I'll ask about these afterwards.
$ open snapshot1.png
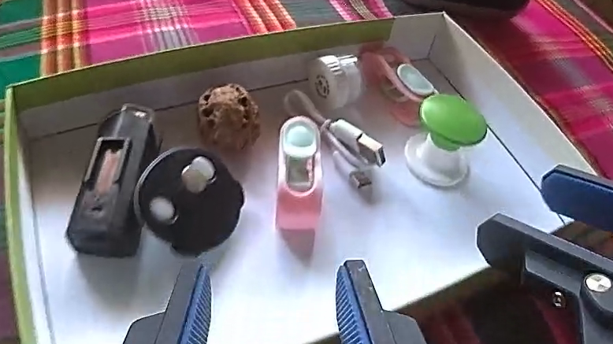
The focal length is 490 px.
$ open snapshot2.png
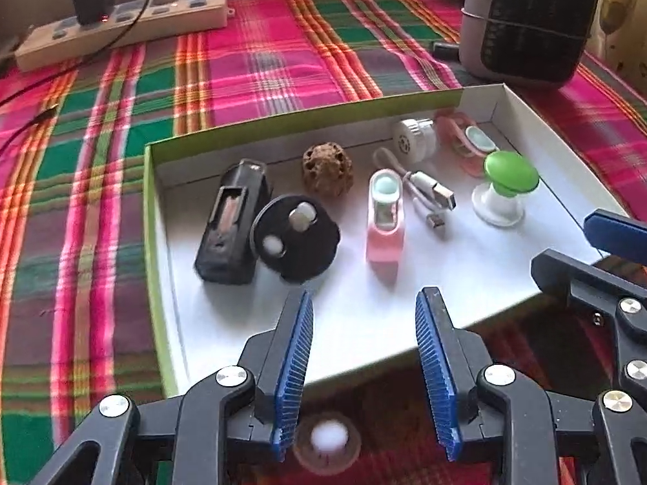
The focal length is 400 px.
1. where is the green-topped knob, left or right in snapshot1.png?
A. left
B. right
B
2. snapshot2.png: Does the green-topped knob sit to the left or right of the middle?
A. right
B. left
A
